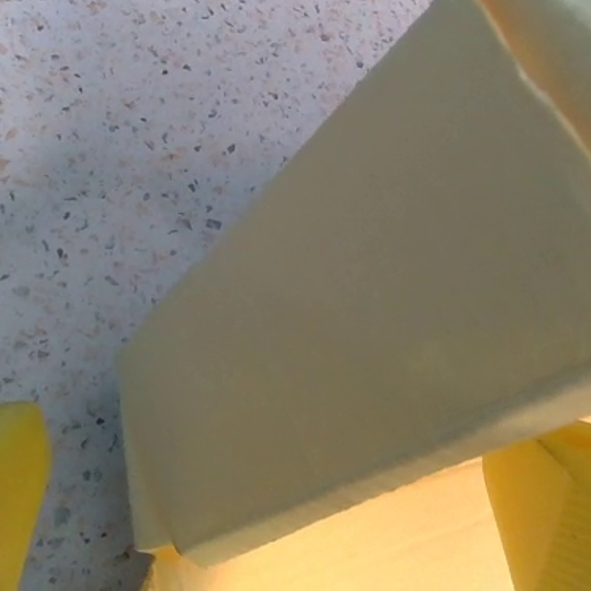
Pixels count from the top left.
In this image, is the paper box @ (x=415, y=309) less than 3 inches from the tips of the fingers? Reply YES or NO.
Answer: YES.
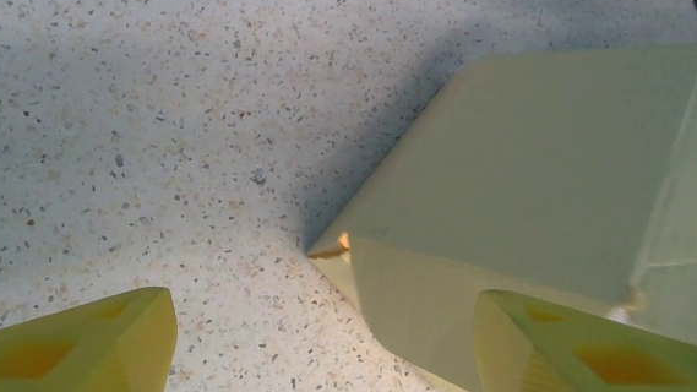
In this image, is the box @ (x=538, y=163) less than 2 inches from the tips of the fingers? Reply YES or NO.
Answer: NO.
